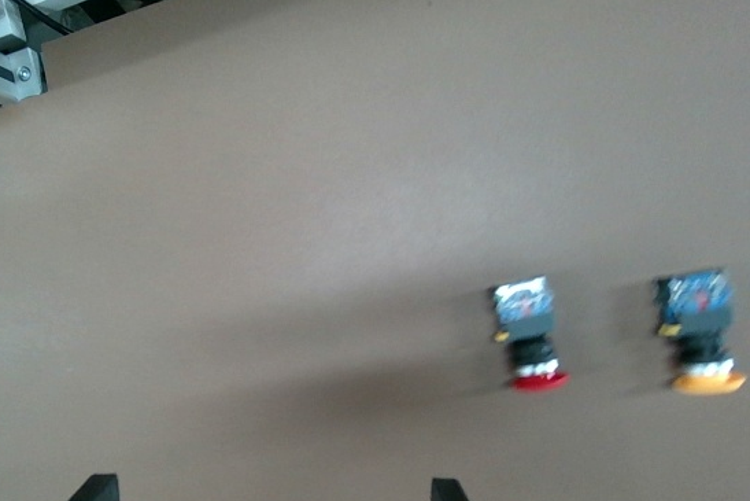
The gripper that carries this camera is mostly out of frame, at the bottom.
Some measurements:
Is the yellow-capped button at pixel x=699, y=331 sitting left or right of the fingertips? right
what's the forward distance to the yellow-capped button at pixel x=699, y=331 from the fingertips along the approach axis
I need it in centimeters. 18.4 centimeters in the pointing direction.
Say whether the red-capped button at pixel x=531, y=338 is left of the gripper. no
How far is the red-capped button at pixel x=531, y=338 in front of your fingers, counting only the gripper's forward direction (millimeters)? Looks like 207 millimeters.
